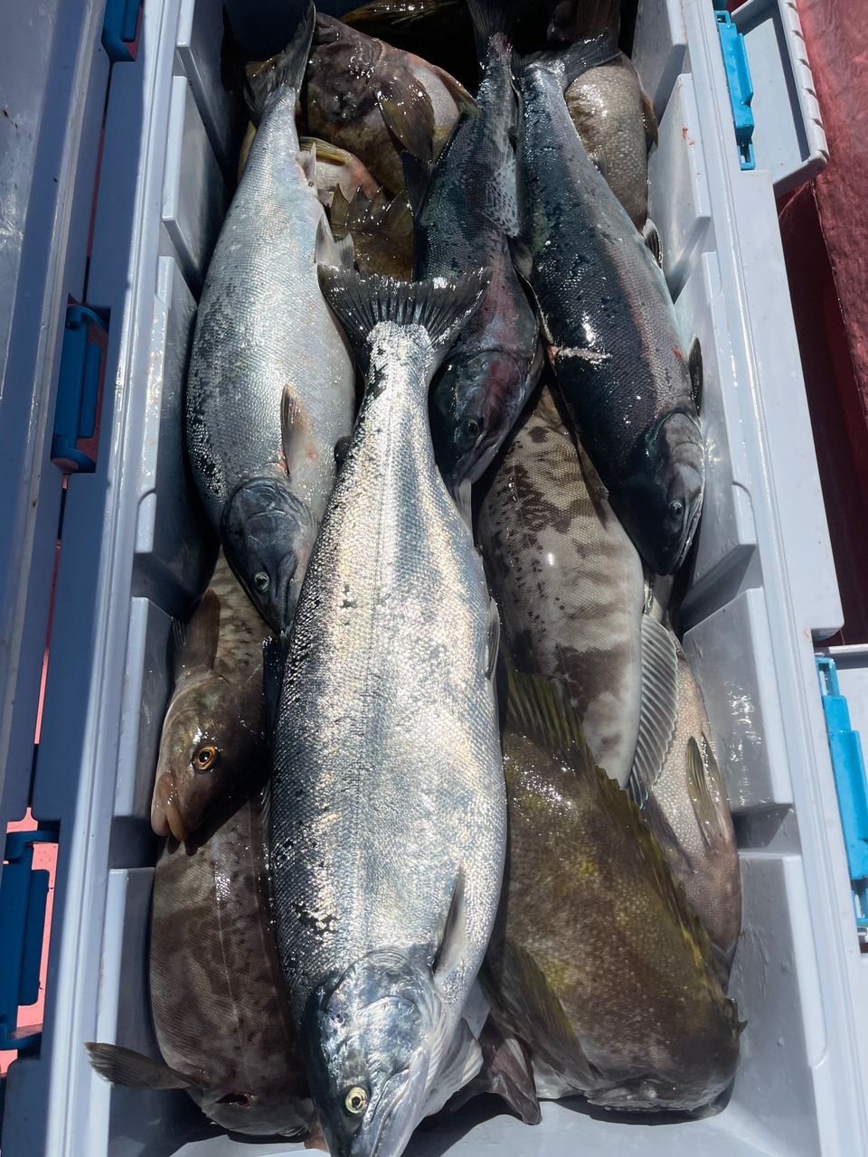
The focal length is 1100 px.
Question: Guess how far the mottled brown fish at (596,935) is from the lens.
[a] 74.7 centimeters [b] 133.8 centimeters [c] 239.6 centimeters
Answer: [a]

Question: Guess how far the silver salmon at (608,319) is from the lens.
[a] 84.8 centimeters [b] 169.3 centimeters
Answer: [a]

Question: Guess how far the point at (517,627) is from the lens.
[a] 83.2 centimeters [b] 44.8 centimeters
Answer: [a]

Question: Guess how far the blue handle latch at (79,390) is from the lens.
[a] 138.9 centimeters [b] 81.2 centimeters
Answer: [b]

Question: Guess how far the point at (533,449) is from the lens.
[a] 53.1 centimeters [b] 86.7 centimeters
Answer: [b]

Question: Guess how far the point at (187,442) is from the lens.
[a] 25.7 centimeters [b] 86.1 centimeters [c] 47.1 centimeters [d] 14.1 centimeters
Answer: [b]

